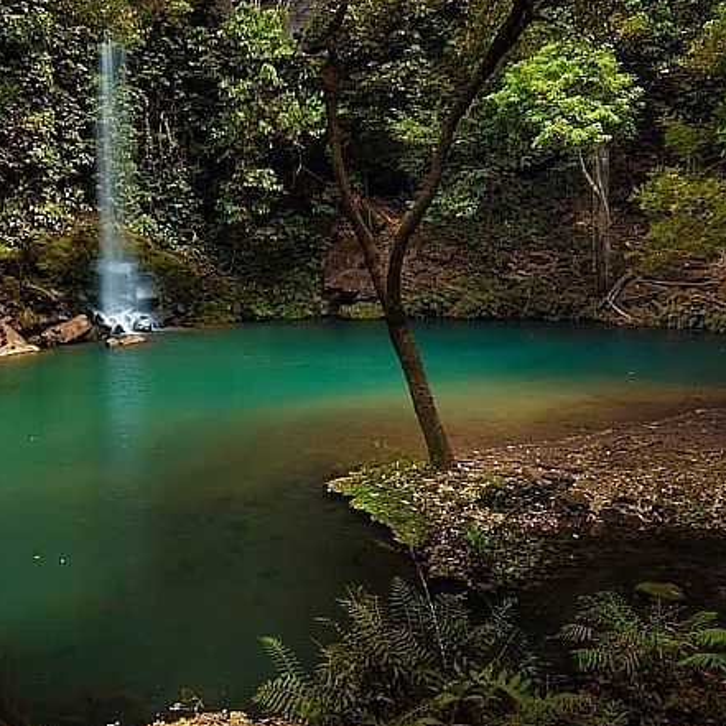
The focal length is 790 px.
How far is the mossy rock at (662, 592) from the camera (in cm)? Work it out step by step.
Edges: (634, 587), (684, 594)
Physical size ≈ 25.9 cm
Size in pixels = sqrt((684 - 634)^2 + (594 - 587)^2) = 50 px
Depth = focal length * physical size / size in pixels = 790 * 25.9 / 50 = 409.2 cm
